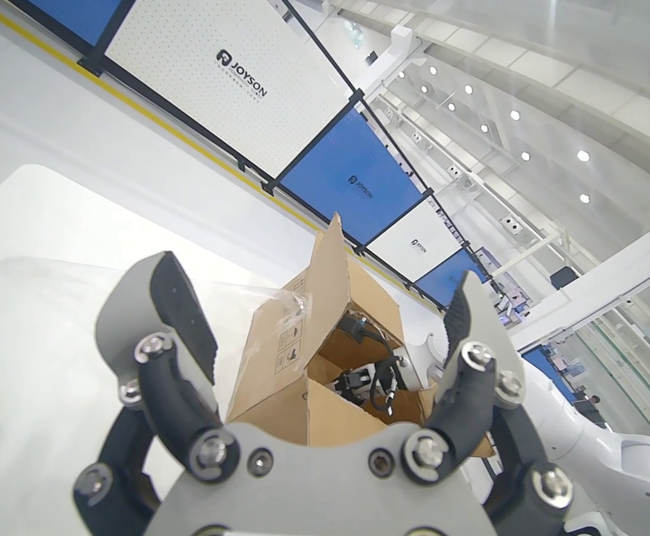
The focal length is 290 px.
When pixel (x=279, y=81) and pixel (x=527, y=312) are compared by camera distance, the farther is pixel (x=527, y=312).
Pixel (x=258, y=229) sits 7 feet from the camera.
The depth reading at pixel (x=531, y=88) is 25 feet.
